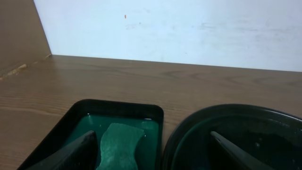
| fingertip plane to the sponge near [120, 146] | 0.110 m |
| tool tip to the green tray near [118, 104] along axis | 0.212 m |
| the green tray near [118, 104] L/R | left |
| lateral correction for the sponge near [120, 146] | left |
